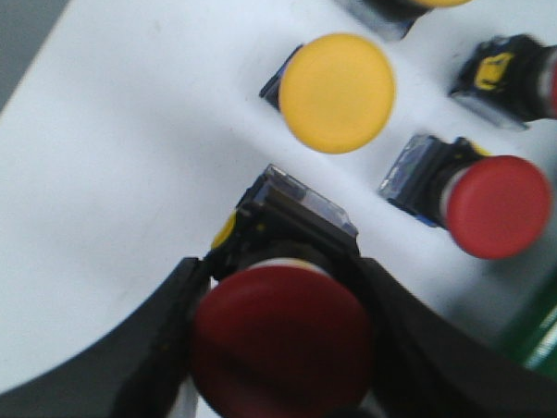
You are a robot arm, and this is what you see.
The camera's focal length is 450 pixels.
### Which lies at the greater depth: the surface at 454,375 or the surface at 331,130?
the surface at 331,130

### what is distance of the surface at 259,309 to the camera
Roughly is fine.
9 centimetres

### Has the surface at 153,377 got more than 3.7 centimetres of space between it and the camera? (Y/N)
Y

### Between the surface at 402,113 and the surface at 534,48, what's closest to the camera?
the surface at 534,48

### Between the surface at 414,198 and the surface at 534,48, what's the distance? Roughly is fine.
8 centimetres

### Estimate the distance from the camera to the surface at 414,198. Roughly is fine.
20 centimetres

